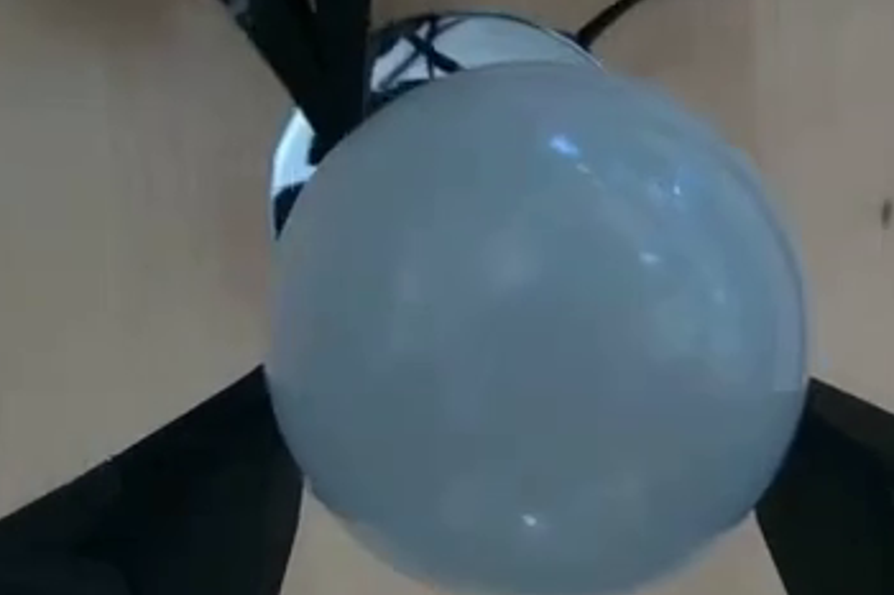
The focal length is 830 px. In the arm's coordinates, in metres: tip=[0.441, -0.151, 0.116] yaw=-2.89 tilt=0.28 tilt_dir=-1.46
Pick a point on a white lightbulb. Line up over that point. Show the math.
White lightbulb: pixel (540, 333)
Where the gripper would land: (521, 385)
Offset right in the picture: about -0.003 m
Offset up in the picture: about 0.012 m
Picture right, in the arm's axes = (cos(yaw), sin(yaw)) = (cos(-2.89), sin(-2.89)) = (-0.969, -0.249)
Picture up, in the arm's axes = (-sin(yaw), cos(yaw)) = (0.249, -0.969)
Move = offset right * picture right + offset up * picture up = -0.003 * (-0.969, -0.249) + 0.012 * (0.249, -0.969) = (0.006, -0.011) m
Target = tip + move = (0.441, -0.151) + (0.006, -0.011) = (0.447, -0.162) m
Length of the move = sqrt(0.006^2 + (-0.011)^2) = 0.013 m
Already lined up (within 0.02 m)? 0.013 < 0.02, so yes
